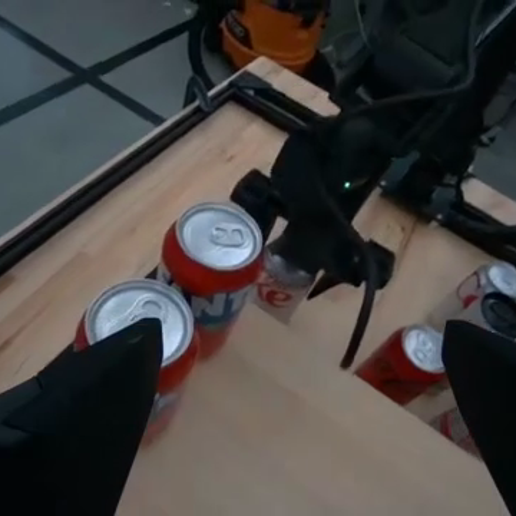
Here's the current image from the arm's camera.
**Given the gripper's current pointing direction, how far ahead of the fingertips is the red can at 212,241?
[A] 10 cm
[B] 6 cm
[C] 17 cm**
[C]

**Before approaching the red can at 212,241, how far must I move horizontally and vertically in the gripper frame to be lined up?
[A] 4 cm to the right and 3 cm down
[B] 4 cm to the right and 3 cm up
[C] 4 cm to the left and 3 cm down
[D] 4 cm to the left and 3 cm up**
[C]

